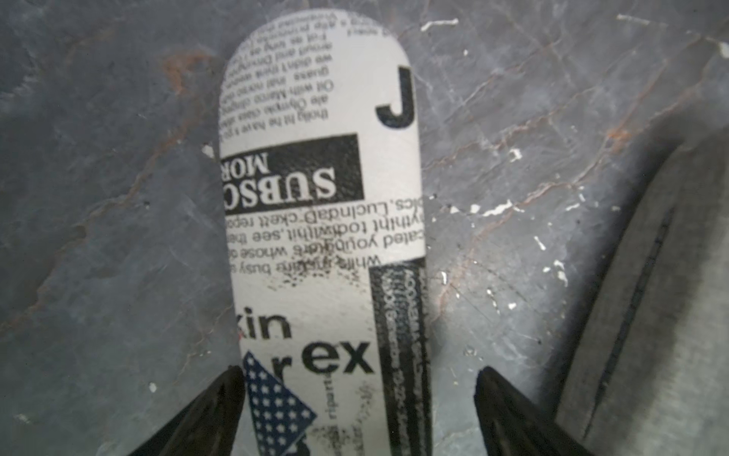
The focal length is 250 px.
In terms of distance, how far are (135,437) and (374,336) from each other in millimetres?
117

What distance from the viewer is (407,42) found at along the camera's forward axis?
0.330 feet

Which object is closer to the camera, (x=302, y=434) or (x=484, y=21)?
(x=302, y=434)

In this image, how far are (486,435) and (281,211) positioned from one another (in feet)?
0.302

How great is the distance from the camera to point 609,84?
0.359 ft

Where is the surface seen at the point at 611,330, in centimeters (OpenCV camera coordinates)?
(10.2, 3.8, 10.4)

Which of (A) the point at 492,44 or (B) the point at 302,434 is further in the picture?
(A) the point at 492,44

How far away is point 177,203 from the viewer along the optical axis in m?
0.099

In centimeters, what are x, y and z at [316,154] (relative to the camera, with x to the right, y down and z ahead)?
(-1.2, -1.9, 6.7)

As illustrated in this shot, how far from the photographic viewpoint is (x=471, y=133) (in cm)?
10.6

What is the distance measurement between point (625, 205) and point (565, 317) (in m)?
0.055

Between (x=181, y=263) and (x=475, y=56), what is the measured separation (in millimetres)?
142

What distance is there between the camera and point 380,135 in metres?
0.068

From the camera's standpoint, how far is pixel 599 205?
0.114 m

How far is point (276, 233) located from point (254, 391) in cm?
4.5

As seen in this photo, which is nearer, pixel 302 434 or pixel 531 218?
pixel 302 434

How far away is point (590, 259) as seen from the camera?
0.382ft

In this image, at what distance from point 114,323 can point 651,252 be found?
21.5 cm

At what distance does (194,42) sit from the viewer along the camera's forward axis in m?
0.094

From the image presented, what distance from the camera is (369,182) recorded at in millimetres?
68

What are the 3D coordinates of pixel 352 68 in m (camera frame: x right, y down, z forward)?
(-0.002, -0.040, 0.068)
